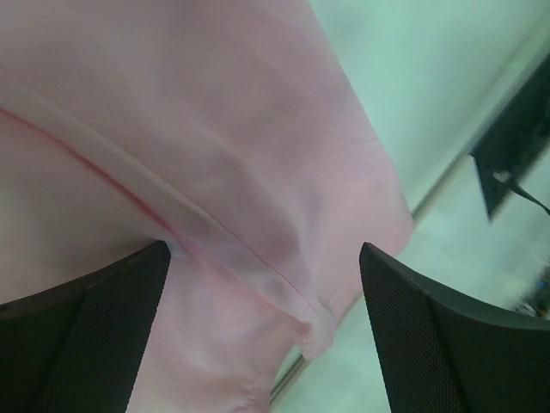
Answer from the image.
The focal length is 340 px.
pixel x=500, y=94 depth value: 253 mm.
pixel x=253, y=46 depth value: 134 mm.
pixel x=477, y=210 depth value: 309 mm.
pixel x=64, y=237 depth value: 126 mm.
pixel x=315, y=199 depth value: 192 mm.
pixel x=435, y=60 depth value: 197 mm.
